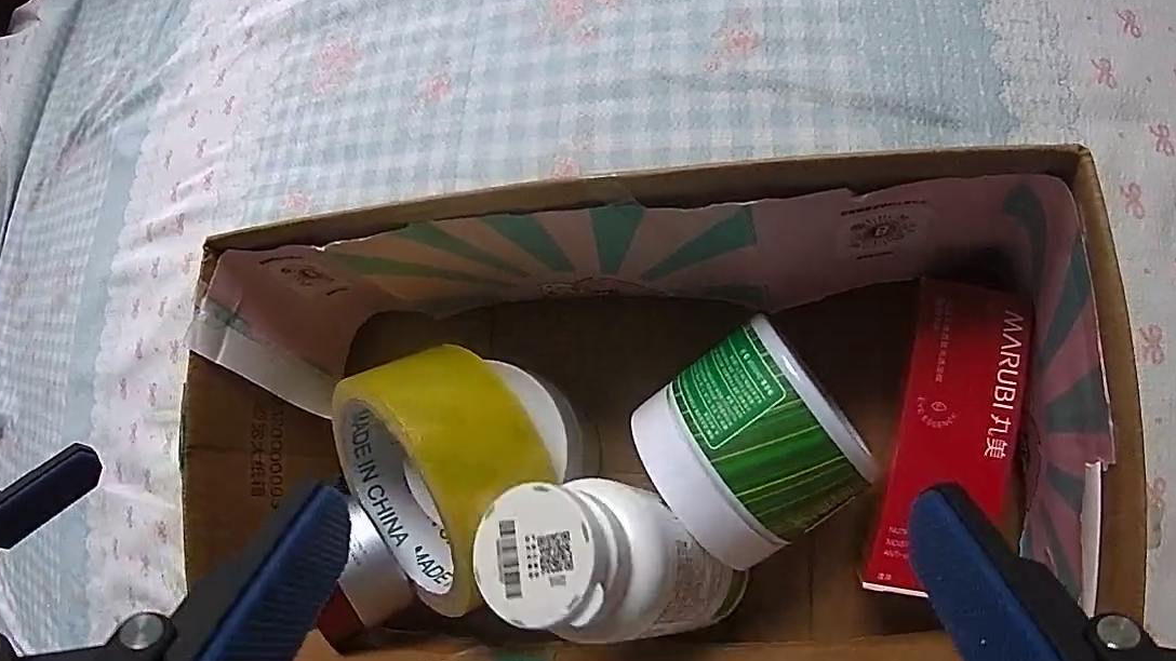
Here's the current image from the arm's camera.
Is the yellow tape roll supposed to come closer to the camera or go farther from the camera to get to the cardboard box @ <1121, 426>?
Answer:
Closer.
right or left: where does the green-labelled tub @ <754, 437> have to go to get to the yellow tape roll?
Answer:
Left.
answer left or right: which way must the cardboard box @ <1121, 426> move to be horizontally centred in the image?
Answer:
Left.
